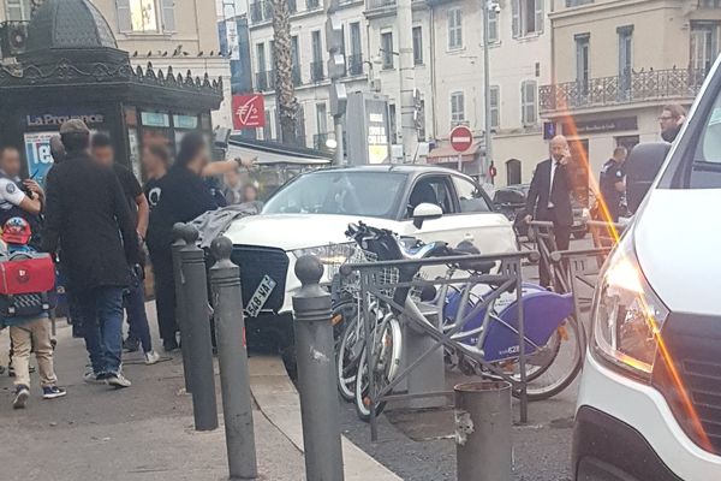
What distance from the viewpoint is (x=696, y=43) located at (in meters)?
35.4

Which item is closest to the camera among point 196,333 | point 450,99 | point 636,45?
point 196,333

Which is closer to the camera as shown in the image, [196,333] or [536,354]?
[196,333]

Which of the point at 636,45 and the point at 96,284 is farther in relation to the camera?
the point at 636,45

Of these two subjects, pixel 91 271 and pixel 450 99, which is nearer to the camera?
pixel 91 271

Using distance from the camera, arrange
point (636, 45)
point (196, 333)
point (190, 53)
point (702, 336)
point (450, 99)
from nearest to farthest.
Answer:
point (702, 336), point (196, 333), point (190, 53), point (636, 45), point (450, 99)

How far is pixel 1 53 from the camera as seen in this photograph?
17781 millimetres

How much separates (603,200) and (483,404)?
10097 mm

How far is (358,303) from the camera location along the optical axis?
17.0ft

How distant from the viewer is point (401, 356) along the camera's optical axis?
15.8 feet

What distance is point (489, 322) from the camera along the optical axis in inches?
195

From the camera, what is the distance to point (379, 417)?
5.02 metres

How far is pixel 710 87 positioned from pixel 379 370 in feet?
8.50

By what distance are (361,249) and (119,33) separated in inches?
838

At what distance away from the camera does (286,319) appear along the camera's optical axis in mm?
6078

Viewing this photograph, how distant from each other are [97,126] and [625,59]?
106 ft

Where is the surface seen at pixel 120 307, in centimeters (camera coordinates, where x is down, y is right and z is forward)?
(47, -170, 549)

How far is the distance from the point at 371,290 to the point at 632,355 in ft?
7.45

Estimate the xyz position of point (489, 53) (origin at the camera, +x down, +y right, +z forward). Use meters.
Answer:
(-10.33, 7.14, 42.81)

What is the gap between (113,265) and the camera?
532cm

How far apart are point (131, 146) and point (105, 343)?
12.9ft

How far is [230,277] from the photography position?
377 cm

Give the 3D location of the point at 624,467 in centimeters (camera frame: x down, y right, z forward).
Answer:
(65, 76, 223)
